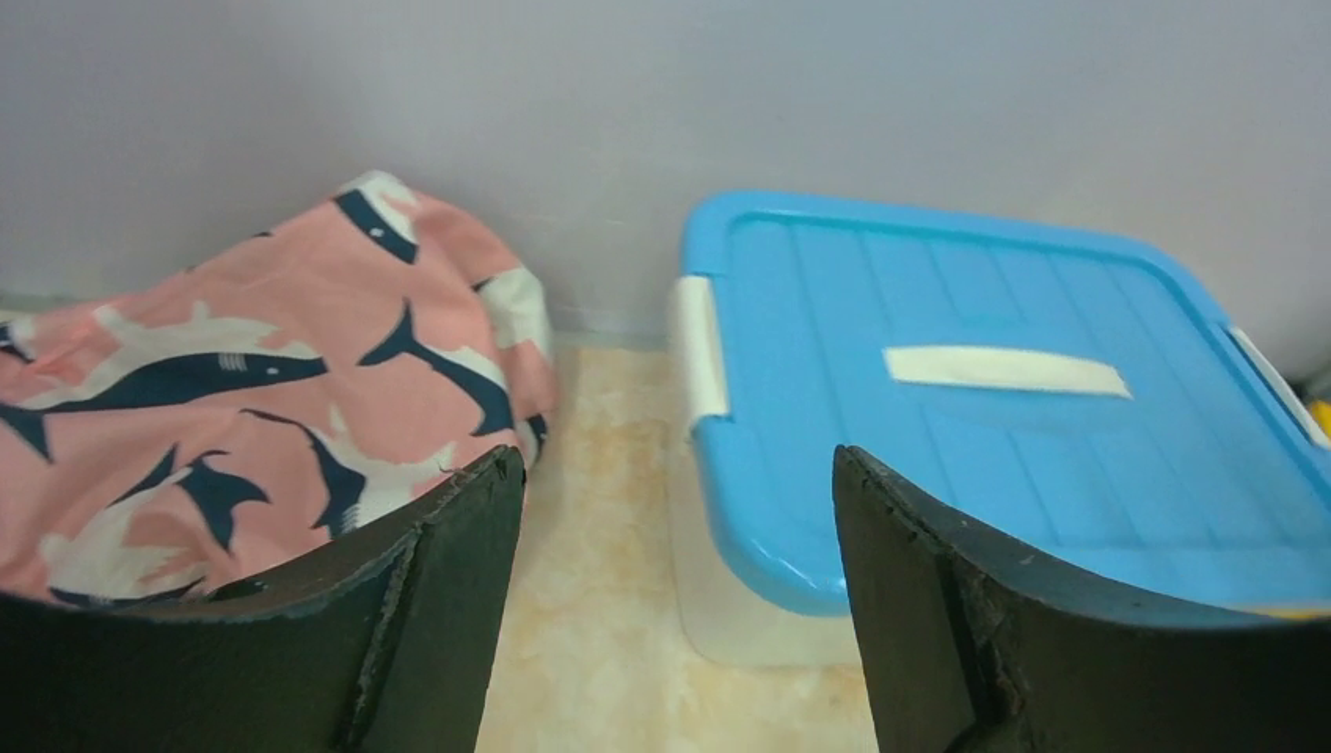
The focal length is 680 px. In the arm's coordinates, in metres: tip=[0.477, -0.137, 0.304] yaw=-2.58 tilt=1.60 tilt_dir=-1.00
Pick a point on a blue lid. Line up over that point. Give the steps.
Blue lid: at (1162, 482)
Going straight down, the gripper lands at: (620, 633)
Error right in the image ≈ 0.247 m
Error up in the image ≈ 0.086 m
Image right, in the arm's axes = (cos(yaw), sin(yaw)) = (cos(-2.58), sin(-2.58)) = (-0.846, -0.533)
Image up, in the arm's axes = (-sin(yaw), cos(yaw)) = (0.533, -0.846)
Move = error right * image right + error up * image up = 0.247 * (-0.846, -0.533) + 0.086 * (0.533, -0.846) = (-0.163, -0.204) m
New position = tip + move = (0.477, -0.137) + (-0.163, -0.204) = (0.314, -0.341) m
Distance to move = sqrt((-0.163)^2 + (-0.204)^2) = 0.261 m
Already lined up (within 0.02 m)? 0.261 >= 0.02, so no
